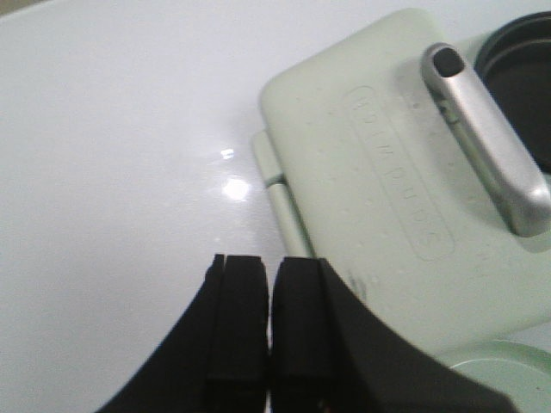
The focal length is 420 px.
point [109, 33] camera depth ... 57.2 cm
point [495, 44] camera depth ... 38.8 cm
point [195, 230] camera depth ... 44.3 cm
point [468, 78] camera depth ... 27.6 cm
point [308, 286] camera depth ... 10.3 cm
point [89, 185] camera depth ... 48.2 cm
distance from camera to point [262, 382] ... 7.3 cm
